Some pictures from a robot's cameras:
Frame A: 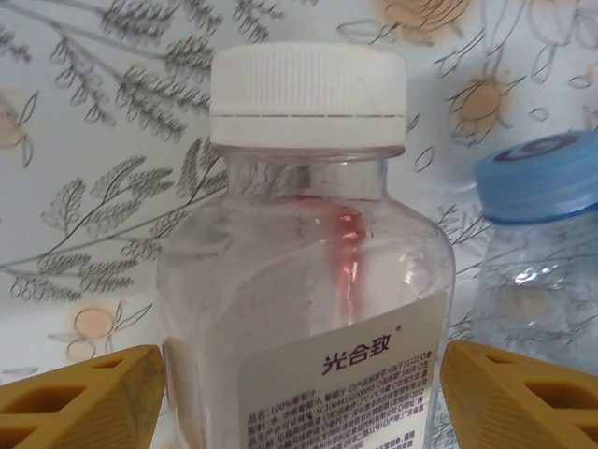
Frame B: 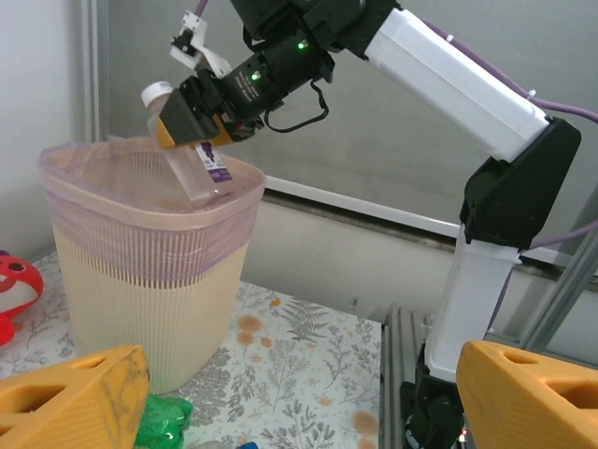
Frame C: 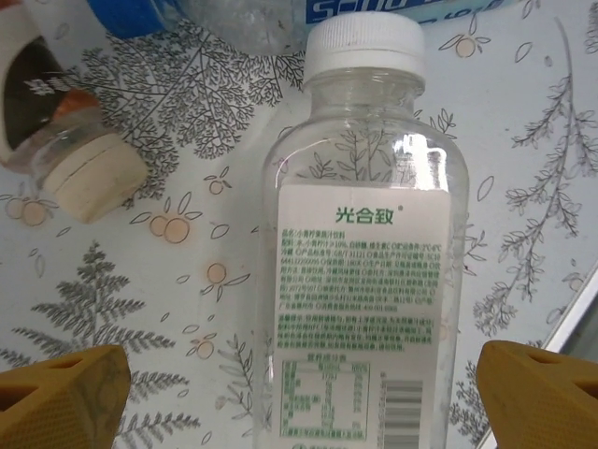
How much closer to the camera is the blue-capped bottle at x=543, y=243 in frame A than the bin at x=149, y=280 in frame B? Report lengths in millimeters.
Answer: 295 mm
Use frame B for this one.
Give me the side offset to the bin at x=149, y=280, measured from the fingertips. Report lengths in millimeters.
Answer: Left by 173 mm
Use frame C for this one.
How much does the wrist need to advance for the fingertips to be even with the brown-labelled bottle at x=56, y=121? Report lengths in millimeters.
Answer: 47 mm
